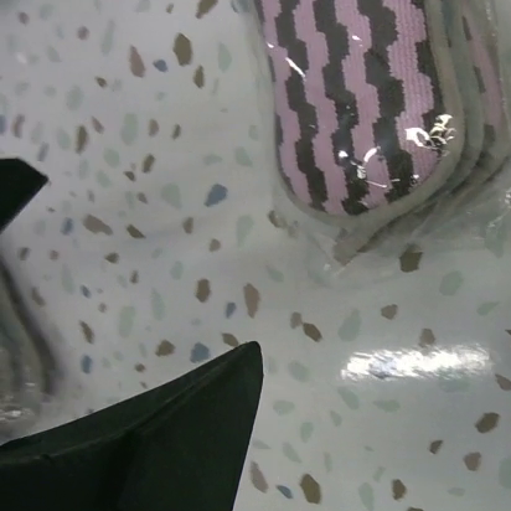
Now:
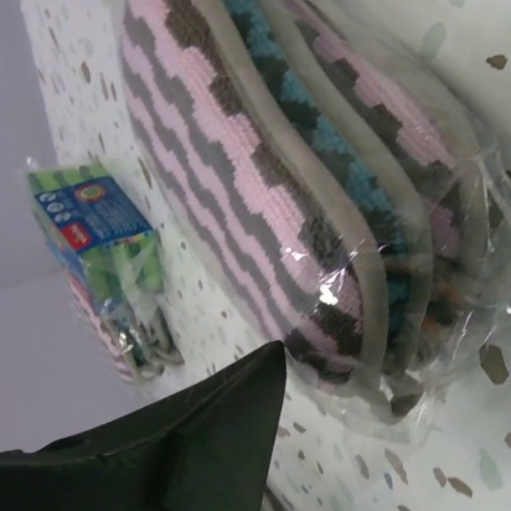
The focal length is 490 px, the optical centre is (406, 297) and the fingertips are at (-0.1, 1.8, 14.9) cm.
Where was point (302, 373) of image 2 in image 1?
[320, 190]
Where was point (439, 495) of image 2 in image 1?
[283, 334]
